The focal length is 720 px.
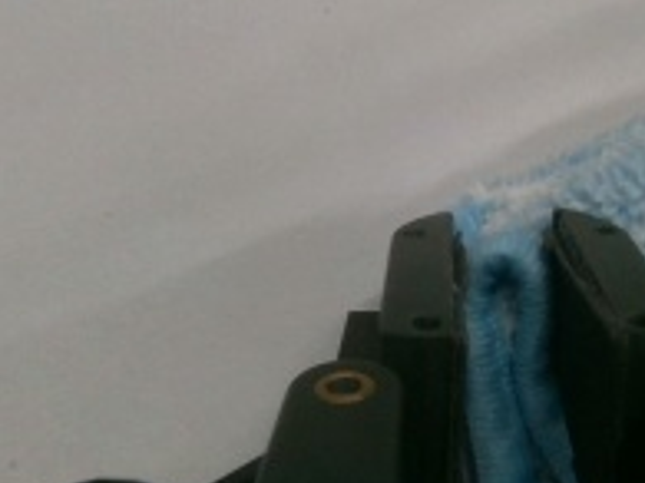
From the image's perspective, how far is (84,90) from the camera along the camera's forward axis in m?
0.122

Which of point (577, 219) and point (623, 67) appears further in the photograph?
point (623, 67)

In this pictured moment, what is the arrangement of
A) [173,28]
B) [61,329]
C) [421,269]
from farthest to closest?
[173,28] → [61,329] → [421,269]

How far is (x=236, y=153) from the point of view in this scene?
0.120m

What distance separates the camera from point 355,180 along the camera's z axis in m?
0.121

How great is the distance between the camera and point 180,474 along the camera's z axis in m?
0.101

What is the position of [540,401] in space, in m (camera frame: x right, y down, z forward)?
(0.027, 0.020, 0.086)

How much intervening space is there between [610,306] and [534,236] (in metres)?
0.027

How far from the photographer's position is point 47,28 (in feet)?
0.414

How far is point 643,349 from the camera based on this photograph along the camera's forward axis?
6.6 centimetres

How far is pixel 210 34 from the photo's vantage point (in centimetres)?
12.9

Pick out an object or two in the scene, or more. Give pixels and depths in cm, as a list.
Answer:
- cloth (507, 319): 9.1 cm

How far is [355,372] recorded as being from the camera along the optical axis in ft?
0.224

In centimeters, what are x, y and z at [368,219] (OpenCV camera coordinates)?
(0.8, -0.4, 11.8)

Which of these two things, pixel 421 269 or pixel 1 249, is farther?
pixel 1 249

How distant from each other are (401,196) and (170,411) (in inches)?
1.93

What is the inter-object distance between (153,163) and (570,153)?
2.71 inches
